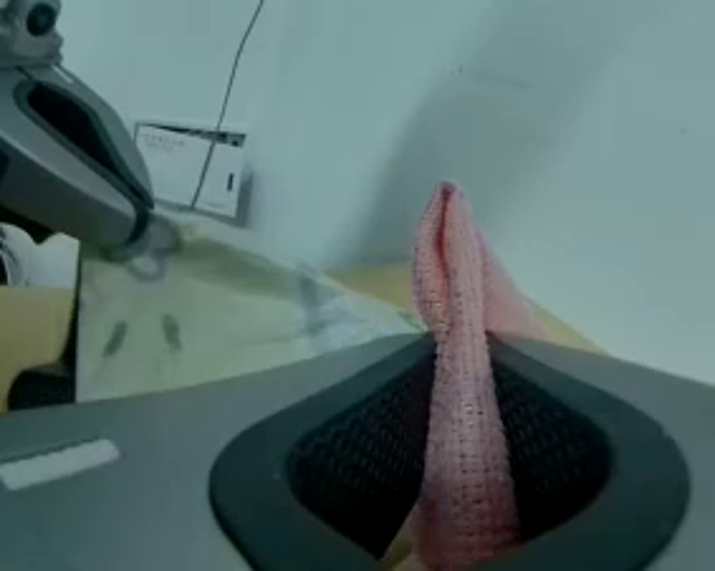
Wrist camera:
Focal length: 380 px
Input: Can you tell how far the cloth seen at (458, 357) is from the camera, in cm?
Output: about 10.2 cm
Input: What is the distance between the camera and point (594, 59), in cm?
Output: about 30.5 cm
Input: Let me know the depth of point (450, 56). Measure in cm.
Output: about 48.3 cm
